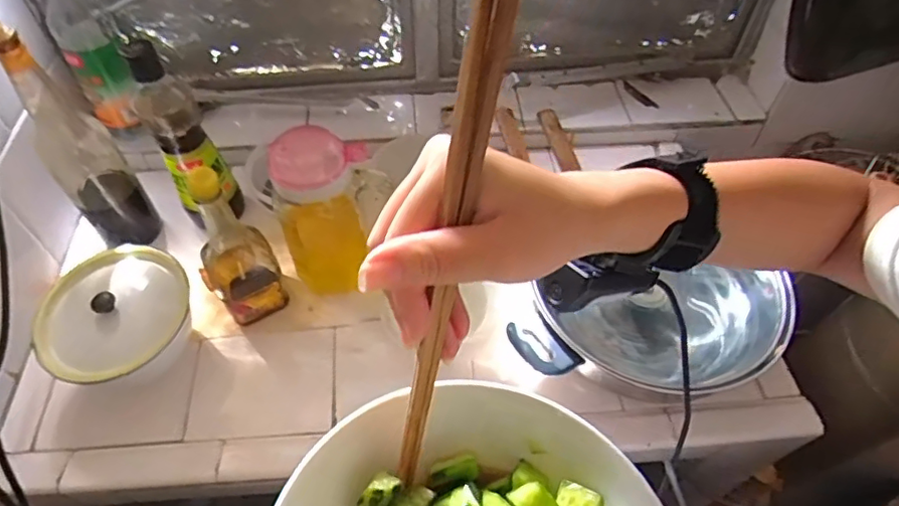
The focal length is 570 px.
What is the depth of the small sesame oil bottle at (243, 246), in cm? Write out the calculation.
Opposite edges: (190, 169), (264, 317)
Actual size ≈ 17.2 cm
Apparent size = sqrt((264 - 190)^2 + (317 - 169)^2) = 165 px
Depth = focal length * actual size / apparent size = 570 * 17.2 / 165 = 59.4 cm
